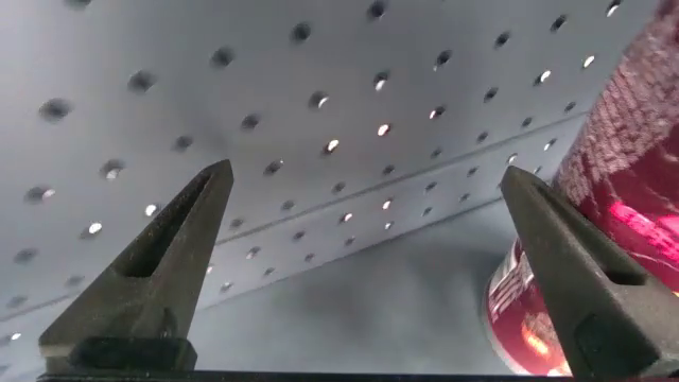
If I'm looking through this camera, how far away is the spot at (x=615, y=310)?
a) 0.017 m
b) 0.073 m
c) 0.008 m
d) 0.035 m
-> b
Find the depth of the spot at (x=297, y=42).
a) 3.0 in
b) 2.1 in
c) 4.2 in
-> c
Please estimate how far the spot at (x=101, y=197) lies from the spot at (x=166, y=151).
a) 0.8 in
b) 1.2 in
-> b
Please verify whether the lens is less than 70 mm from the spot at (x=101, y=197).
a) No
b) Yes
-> a
